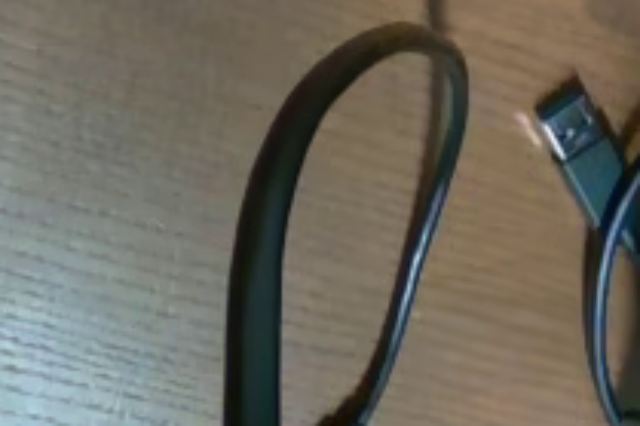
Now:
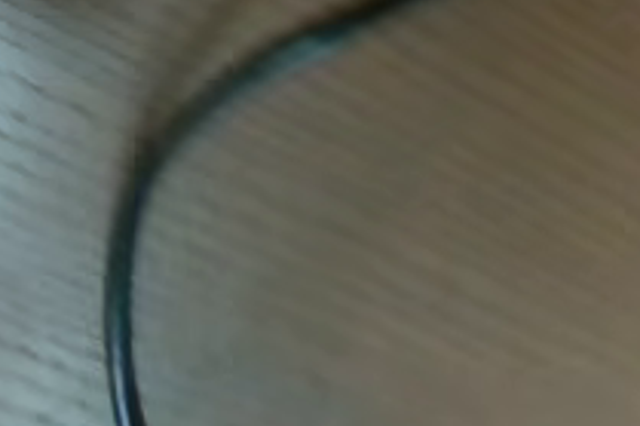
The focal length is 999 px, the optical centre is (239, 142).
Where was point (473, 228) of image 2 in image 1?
[49, 140]
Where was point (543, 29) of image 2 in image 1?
out of view
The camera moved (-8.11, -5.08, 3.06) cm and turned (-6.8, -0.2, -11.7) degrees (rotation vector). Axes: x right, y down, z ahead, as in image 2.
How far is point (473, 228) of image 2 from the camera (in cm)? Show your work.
Same point in image 1: (49, 140)
Lens distortion: small
Without the rotation = (49, 140) rotated by (6.8, 0.2, 11.7) degrees = (67, -17)
Parallax in x = 67 - 473 = -406 px
Pixels from centre = 67 - 239 = -172 px
Depth = (focal length × move right - pixels from centre × move ahead) / parallax = (999 × (-8.11) - (-172) × 3.06) / (-406) = (-8101.89 - (-526.32)) / (-406) = -7575.57 / (-406) = 18.7 cm
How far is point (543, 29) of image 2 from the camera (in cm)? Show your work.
Same point in image 1: out of view, so can't triangulate
Estimated depth ≈ 17.1 cm
